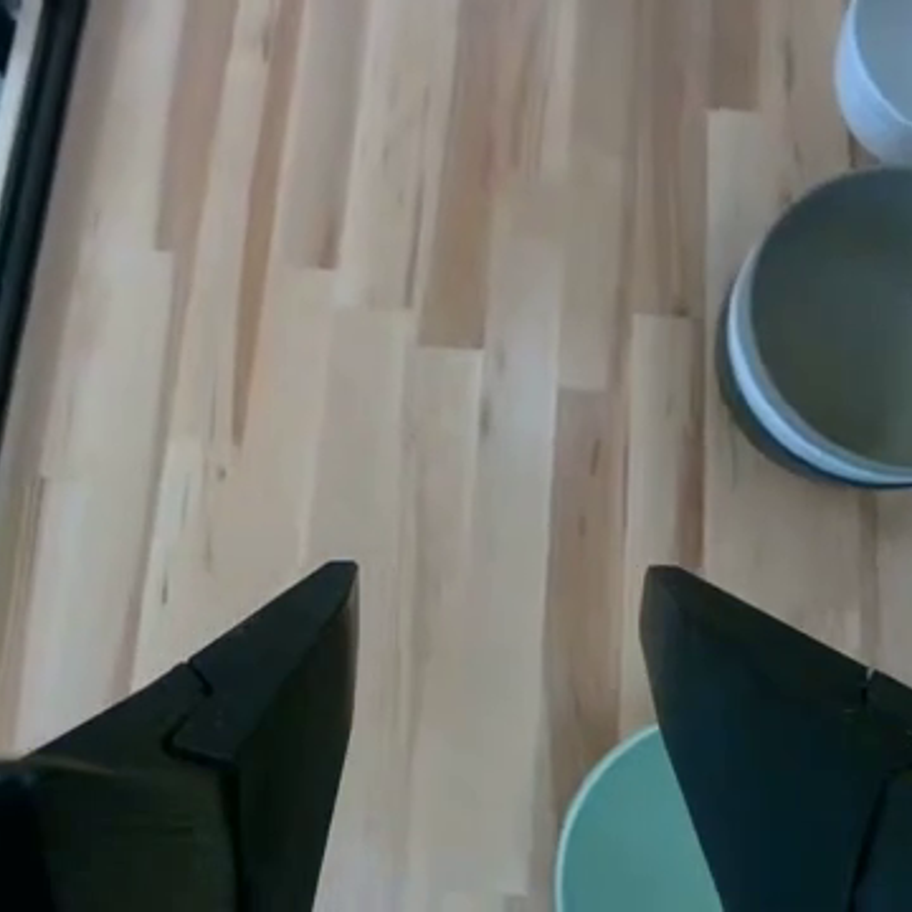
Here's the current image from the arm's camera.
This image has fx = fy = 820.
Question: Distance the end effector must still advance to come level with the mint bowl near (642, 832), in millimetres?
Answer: Around 213 mm forward.

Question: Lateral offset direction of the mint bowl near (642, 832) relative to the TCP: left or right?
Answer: Should be right.

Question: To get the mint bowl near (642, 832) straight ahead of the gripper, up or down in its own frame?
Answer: Go down.

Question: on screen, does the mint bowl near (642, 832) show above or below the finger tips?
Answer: In the photo, the mint bowl near (642, 832) is below the finger tips.

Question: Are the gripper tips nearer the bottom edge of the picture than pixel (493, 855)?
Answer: No.

